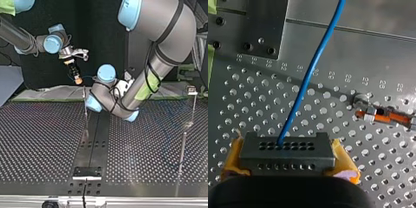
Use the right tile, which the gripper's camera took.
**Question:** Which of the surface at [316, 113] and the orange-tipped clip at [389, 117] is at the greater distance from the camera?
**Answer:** the surface at [316, 113]

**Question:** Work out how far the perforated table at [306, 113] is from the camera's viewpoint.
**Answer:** 33 centimeters

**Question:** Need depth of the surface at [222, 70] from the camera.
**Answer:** 33 centimeters

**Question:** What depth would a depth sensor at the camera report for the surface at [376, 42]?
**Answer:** 32 centimeters

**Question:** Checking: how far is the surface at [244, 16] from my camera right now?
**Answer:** 32 centimeters

